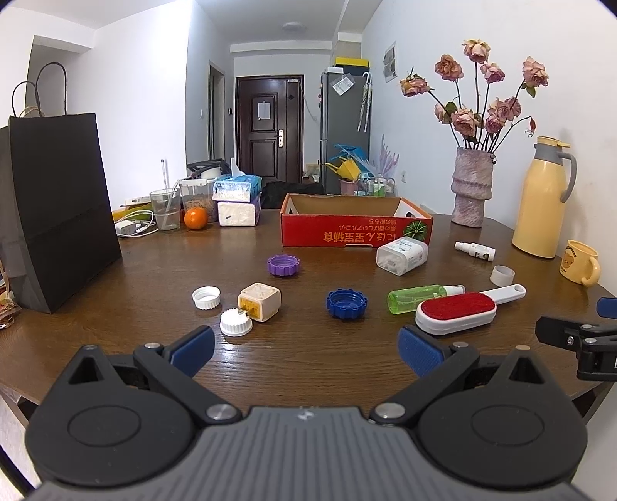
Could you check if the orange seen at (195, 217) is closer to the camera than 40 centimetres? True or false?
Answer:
false
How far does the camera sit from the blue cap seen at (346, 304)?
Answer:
39.6 centimetres
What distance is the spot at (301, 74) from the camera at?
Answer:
422.3 centimetres
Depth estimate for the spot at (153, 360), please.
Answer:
7.9 centimetres
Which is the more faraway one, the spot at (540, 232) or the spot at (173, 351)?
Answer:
the spot at (540, 232)
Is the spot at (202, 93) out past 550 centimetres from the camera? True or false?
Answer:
false
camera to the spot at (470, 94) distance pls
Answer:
107.2 centimetres
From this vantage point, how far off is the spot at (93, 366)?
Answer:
7.2 centimetres
